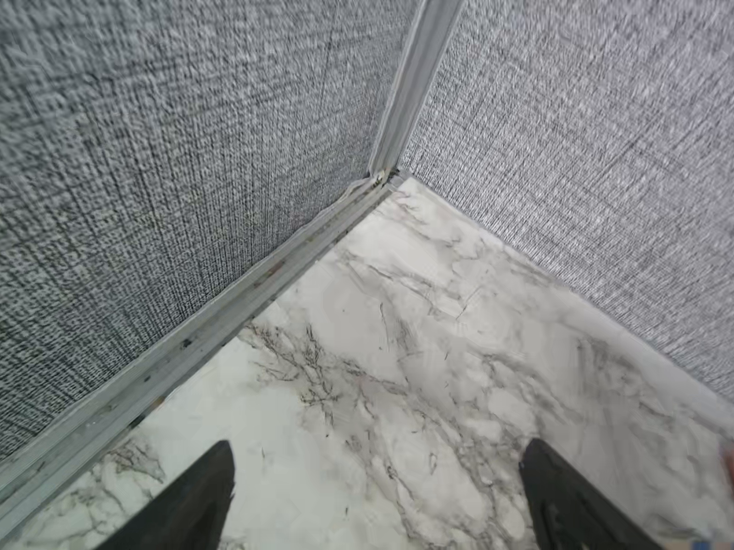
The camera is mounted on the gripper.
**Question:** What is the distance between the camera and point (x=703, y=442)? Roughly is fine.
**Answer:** 39 centimeters.

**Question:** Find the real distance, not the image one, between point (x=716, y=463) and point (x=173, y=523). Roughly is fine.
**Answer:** Close to 60 centimeters.

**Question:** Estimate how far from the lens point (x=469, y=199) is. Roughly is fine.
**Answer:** 53 centimeters from the camera.

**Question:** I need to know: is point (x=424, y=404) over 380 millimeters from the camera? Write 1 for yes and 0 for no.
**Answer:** 0

